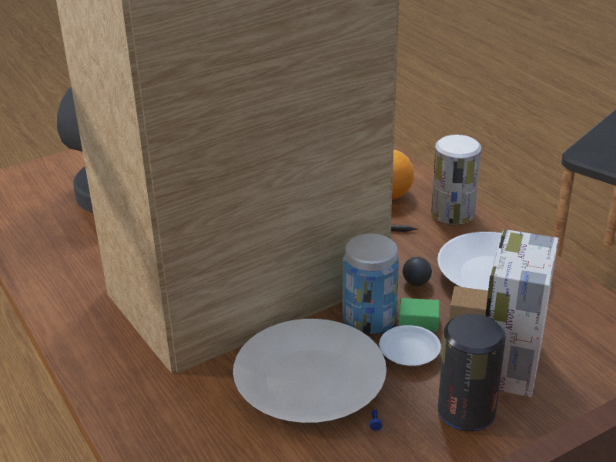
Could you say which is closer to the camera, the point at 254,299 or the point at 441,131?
the point at 254,299

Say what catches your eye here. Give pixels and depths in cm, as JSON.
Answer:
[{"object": "box", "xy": [521, 303], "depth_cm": 101.5}, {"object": "bolt", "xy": [375, 422], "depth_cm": 103.5}]

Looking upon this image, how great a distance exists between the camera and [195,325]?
43.58 inches

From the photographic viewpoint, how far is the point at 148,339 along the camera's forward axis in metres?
1.162

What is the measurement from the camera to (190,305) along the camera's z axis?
1088 millimetres

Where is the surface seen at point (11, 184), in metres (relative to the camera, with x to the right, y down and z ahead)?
(-0.485, -0.076, 1.514)

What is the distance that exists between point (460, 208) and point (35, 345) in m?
0.630

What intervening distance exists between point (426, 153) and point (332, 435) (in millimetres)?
2276

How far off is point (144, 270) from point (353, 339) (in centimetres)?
27.2

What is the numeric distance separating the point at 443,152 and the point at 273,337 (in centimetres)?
38.4

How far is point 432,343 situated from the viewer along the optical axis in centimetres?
115.2

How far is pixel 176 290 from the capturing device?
3.496ft

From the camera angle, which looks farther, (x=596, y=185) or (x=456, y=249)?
(x=596, y=185)

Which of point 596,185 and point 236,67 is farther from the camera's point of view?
point 596,185

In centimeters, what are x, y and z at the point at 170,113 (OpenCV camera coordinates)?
(-14.1, -12.1, 95.1)

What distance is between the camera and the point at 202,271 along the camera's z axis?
1.074 metres

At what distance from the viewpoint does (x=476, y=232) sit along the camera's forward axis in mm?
1372

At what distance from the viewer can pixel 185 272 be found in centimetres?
106.0
